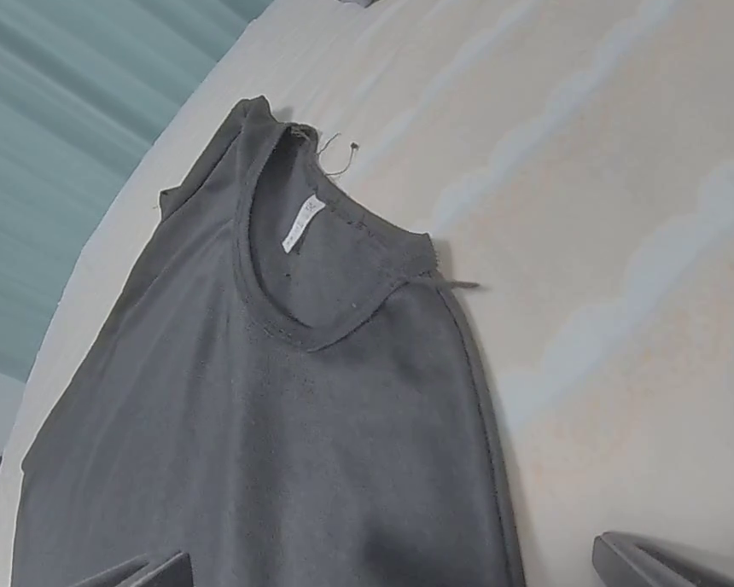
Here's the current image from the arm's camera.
Guess how far the surface at (561, 431) is from the lens.
Estimated at 9.6 centimetres.
I'd like the distance from the camera to the surface at (452, 148).
Looks like 17.8 centimetres.
Looking at this photo, what's the depth of the surface at (218, 142)?
That's 38.2 centimetres.
Which would the camera see as farther away: the surface at (419, 287) or the surface at (316, 284)?
The surface at (316, 284) sits farther back.
Distance of the surface at (559, 115) from the lens?
Somewhere near 14.5 centimetres.
